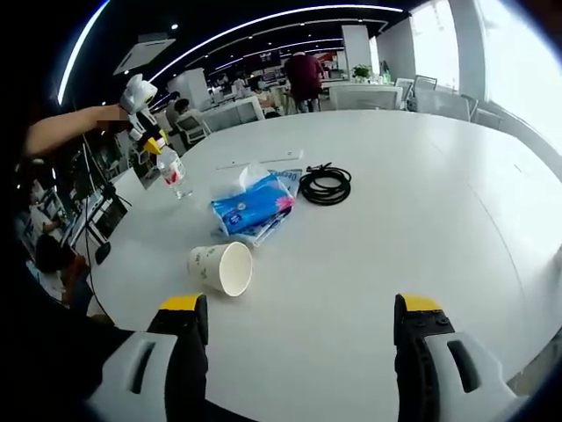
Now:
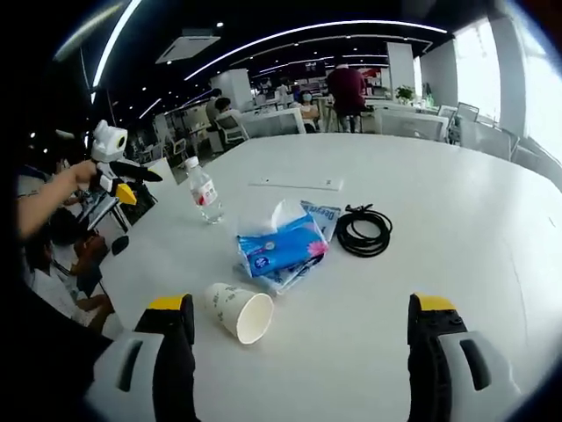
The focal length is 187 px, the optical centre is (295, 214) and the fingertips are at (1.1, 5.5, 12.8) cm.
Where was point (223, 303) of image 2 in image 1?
[205, 259]
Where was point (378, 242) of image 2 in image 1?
[340, 190]
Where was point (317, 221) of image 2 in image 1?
[281, 180]
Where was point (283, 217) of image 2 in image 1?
[250, 179]
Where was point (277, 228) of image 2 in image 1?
[246, 188]
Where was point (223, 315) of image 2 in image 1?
[206, 271]
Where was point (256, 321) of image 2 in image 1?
[238, 273]
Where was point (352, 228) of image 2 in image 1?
[314, 183]
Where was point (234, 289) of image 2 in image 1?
[213, 245]
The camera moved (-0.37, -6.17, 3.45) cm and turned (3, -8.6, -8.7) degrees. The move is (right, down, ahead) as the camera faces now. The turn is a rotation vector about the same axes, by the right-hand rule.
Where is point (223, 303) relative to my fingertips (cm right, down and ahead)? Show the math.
In image 1: (205, 259)
Lens distortion: too large to triangulate
Depth ≈ 21.7 cm
Right of the camera ≈ -9.6 cm
Down from the camera ≈ 11.9 cm
Offset = (right, down, depth) − fingertips = (-9.6, 11.9, 21.7) − (1.1, 5.5, 12.8) = (-10.7, 6.4, 8.9) cm
Is that point where the fingertips would close? no
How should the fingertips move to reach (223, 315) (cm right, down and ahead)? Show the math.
In image 1: (206, 271)
Lens distortion: too large to triangulate
Depth ≈ 20.8 cm
Right of the camera ≈ -9.5 cm
Down from the camera ≈ 13.2 cm
Offset = (right, down, depth) − fingertips = (-9.5, 13.2, 20.8) − (1.1, 5.5, 12.8) = (-10.6, 7.7, 8.0) cm
Is that point where the fingertips would close? no
